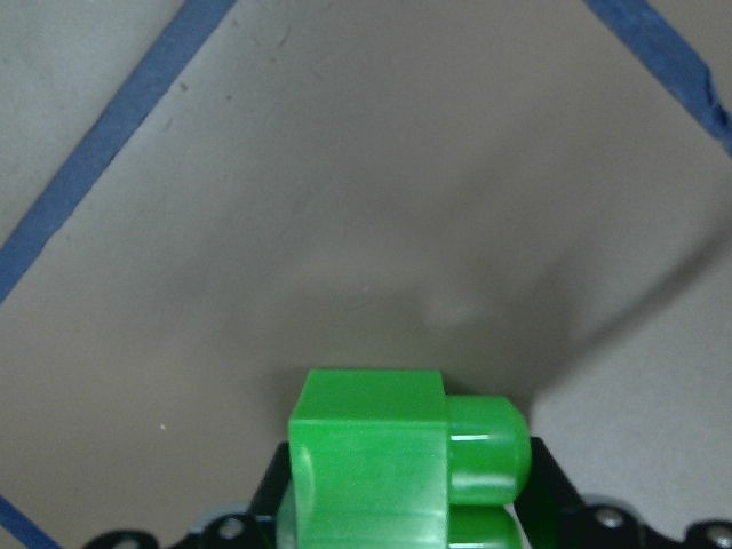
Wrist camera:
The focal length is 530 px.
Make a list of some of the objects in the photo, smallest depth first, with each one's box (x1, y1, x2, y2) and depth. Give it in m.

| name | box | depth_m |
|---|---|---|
| blue tape | [584, 0, 732, 156] | 0.127 |
| blue tape | [0, 0, 236, 303] | 0.139 |

